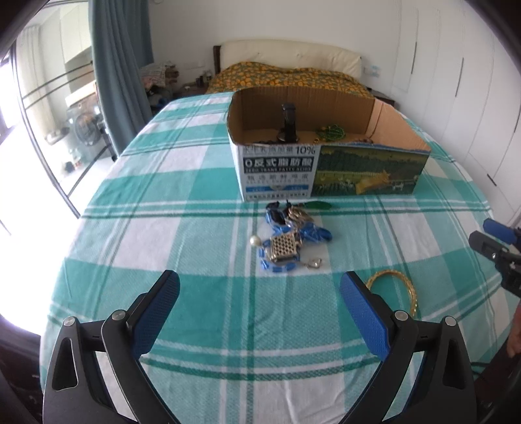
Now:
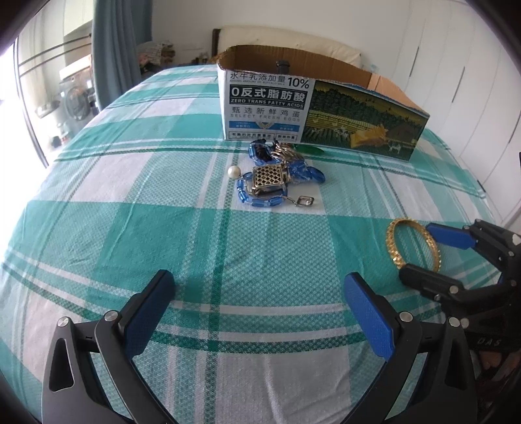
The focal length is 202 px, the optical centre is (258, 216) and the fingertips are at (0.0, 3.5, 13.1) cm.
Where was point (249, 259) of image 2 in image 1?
[272, 316]
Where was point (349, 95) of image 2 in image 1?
[353, 152]
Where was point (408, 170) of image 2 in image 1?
[411, 205]
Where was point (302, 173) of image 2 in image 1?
[312, 236]
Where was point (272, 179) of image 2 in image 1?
[287, 249]
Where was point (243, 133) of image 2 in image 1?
[259, 195]
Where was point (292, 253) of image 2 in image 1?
[304, 309]
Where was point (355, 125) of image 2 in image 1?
[359, 176]
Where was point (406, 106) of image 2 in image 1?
[407, 149]
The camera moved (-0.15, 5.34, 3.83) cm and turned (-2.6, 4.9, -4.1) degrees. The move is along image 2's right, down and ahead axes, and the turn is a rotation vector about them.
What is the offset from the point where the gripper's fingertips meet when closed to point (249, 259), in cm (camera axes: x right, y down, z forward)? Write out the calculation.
Same point in image 1: (272, 316)
Lens distortion: too large to triangulate
Estimated depth ≈ 12.6 cm
Right of the camera = (x − centre x) × depth ÷ focal length = (249 − 258) × 12.6 ÷ 202 = -0.6 cm
Down from the camera = (y − centre y) × depth ÷ focal length = (259 − 216) × 12.6 ÷ 202 = 2.7 cm
From the fingertips = (right, down, depth) − fingertips = (-0.6, 2.7, 12.6) − (0.0, 3.5, 13.1) = (-0.6, -0.8, -0.5) cm
Would closing now pinch that exact spot? yes
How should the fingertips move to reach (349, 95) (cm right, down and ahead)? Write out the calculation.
Same point in image 1: (353, 152)
Lens distortion: too large to triangulate
Estimated depth ≈ 16.7 cm
Right of the camera ≈ 9.5 cm
Down from the camera ≈ -12.6 cm
From the fingertips = (right, down, depth) − fingertips = (9.5, -12.6, 16.7) − (0.0, 3.5, 13.1) = (9.5, -16.1, 3.6) cm
Would closing now pinch that exact spot? no
